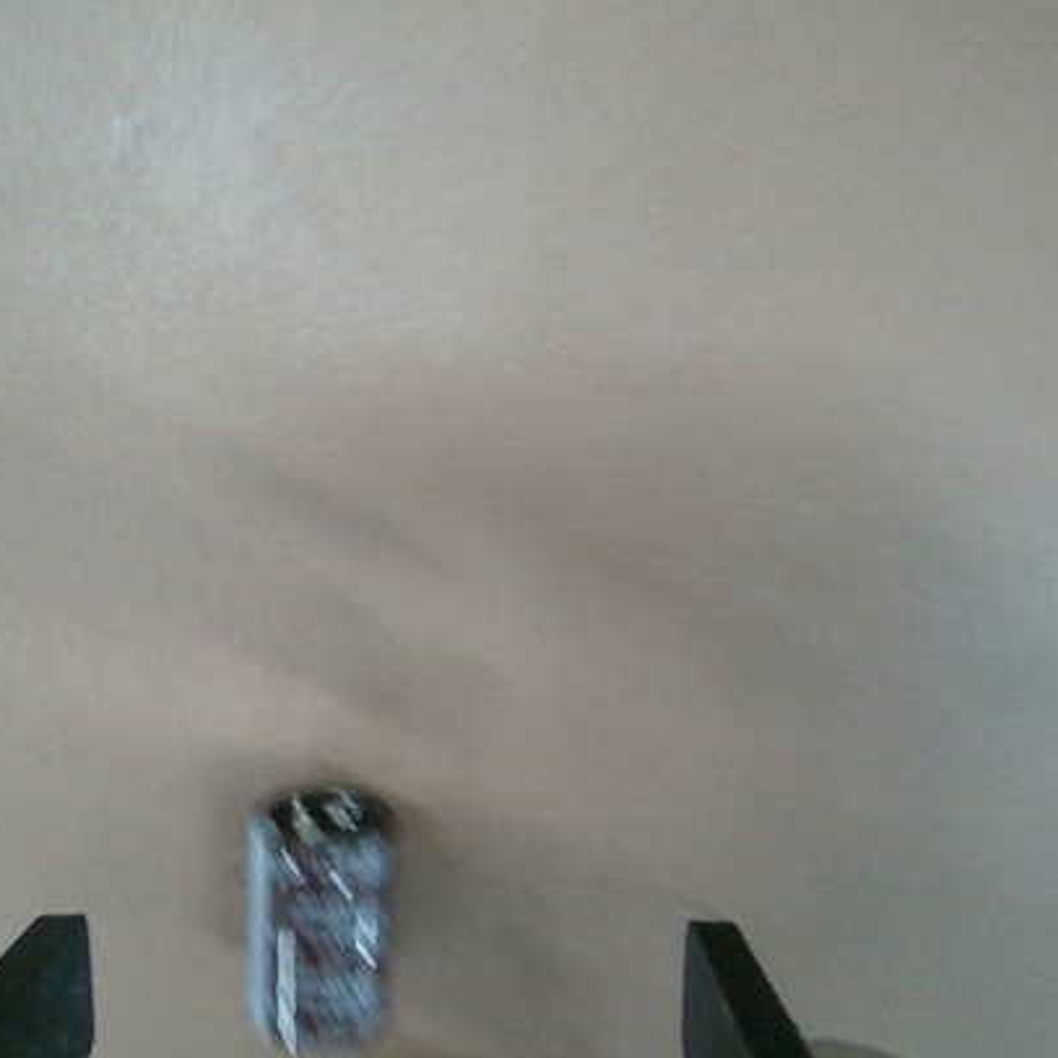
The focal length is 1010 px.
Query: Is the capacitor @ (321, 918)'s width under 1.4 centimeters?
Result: no
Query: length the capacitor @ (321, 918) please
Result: approximately 5.4 centimeters
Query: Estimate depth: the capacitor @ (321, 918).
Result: approximately 20.4 centimeters
